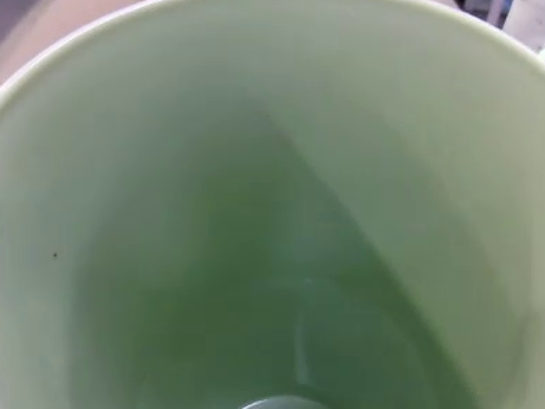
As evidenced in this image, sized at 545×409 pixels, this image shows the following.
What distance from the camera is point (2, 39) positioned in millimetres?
2404

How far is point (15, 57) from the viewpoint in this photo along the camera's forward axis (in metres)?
0.547

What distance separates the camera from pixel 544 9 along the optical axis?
727 millimetres

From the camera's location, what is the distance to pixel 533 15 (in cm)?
75.0
